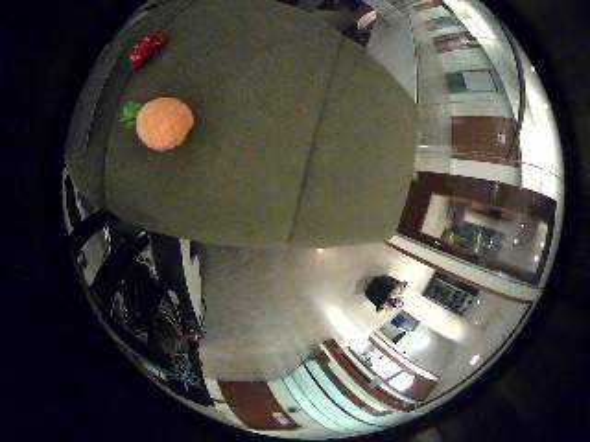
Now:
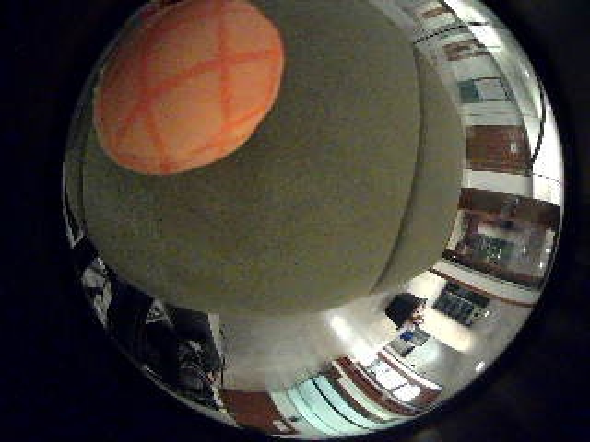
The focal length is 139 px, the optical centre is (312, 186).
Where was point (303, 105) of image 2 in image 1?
[216, 118]
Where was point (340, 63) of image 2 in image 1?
[240, 87]
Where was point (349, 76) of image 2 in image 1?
[245, 93]
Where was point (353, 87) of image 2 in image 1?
[247, 100]
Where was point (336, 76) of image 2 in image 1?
[236, 96]
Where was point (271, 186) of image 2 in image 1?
[202, 156]
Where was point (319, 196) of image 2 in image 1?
[225, 160]
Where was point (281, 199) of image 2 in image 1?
[206, 162]
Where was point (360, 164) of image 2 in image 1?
[250, 143]
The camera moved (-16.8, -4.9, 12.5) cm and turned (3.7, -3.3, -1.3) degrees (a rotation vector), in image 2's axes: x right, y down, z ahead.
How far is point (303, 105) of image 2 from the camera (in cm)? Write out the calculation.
Match in image 1: (216, 118)
Lens distortion: too large to triangulate
Depth by eye ≈ 12.0 cm
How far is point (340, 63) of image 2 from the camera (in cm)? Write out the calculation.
Match in image 1: (240, 87)
Lens distortion: too large to triangulate
Depth by eye ≈ 13.1 cm
